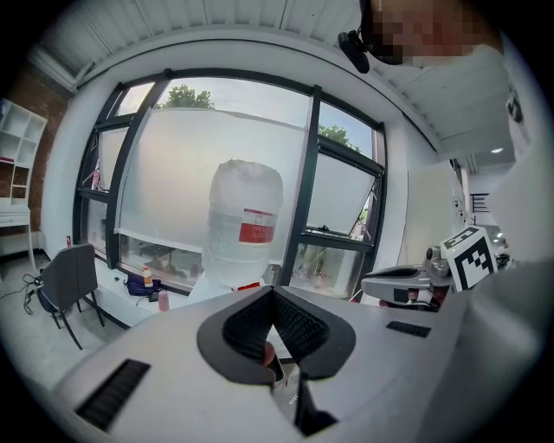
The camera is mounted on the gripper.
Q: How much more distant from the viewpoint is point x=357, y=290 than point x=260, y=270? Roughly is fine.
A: 33 inches.
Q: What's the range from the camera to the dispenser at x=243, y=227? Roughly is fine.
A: 14 inches.
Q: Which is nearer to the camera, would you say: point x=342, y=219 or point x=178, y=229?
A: Point x=178, y=229.
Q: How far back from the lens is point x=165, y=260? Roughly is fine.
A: 37 inches.
